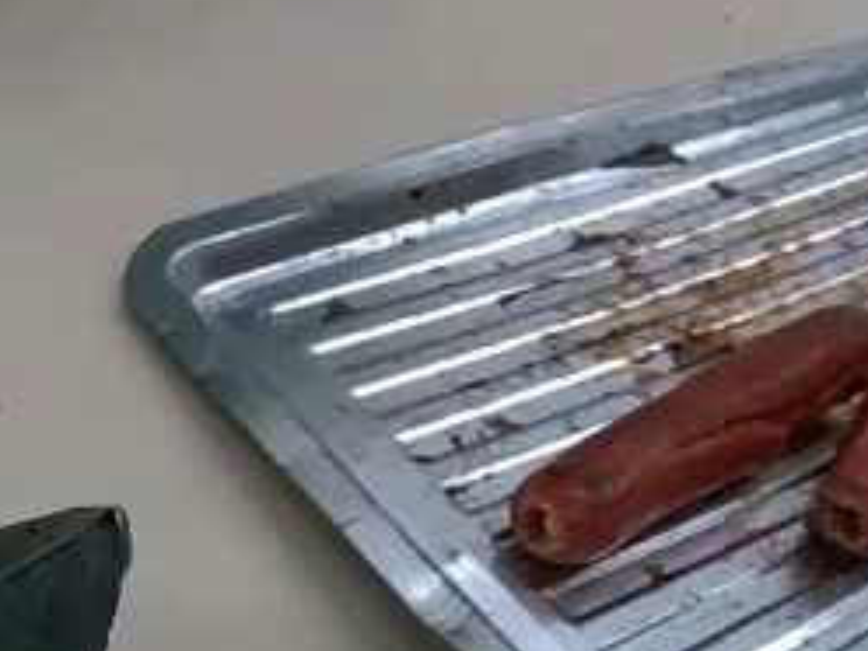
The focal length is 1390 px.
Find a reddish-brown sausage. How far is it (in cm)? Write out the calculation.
Location: (747, 407)
Edges: (676, 389), (732, 482)
Size in the image = √((732 − 676)² + (482 − 389)²) = 109 px
True size ≈ 1.8 cm
Distance from the camera = focal length × true size ÷ size in the image = 1390 × 1.8 ÷ 109 = 23.0 cm
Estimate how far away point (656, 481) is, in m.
0.214
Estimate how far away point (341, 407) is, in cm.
22.0
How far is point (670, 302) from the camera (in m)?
0.264
